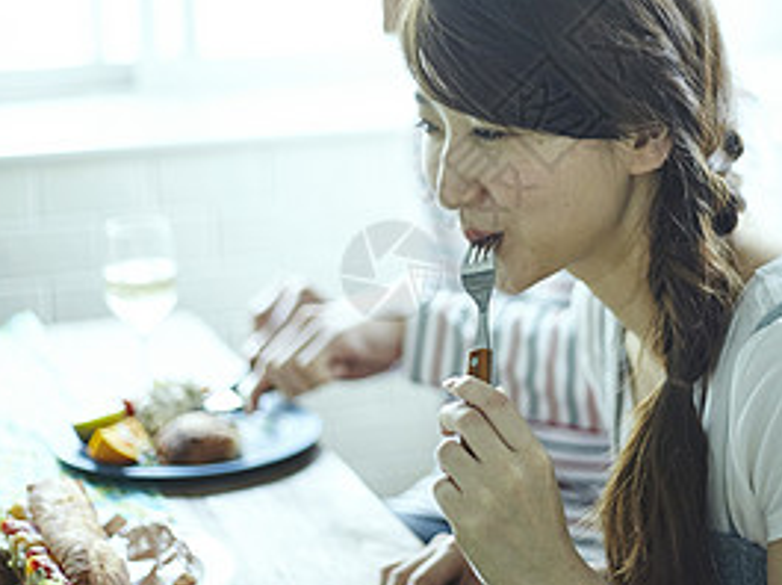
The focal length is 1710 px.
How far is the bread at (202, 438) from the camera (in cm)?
175.7
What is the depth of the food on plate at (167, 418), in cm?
178.2
